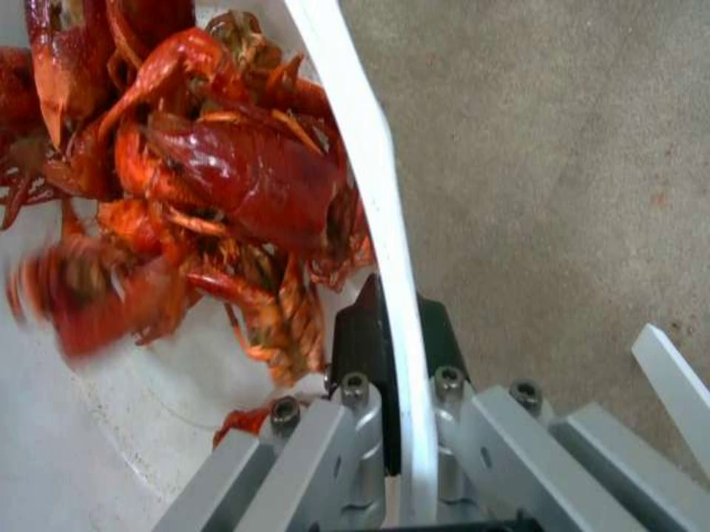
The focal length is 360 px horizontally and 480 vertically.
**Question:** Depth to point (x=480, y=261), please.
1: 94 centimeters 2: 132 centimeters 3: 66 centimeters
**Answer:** 3

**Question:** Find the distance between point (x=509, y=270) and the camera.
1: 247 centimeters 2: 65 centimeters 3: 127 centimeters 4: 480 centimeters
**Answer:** 2

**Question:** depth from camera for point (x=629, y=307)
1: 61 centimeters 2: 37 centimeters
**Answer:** 1

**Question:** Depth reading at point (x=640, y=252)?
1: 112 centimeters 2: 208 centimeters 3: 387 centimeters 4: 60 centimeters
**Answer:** 4

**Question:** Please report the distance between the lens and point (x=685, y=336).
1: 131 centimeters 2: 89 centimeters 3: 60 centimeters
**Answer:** 3

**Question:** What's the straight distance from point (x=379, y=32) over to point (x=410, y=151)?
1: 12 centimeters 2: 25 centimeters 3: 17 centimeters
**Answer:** 3

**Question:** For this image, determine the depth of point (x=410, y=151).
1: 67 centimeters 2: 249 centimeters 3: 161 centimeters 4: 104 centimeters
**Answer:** 1

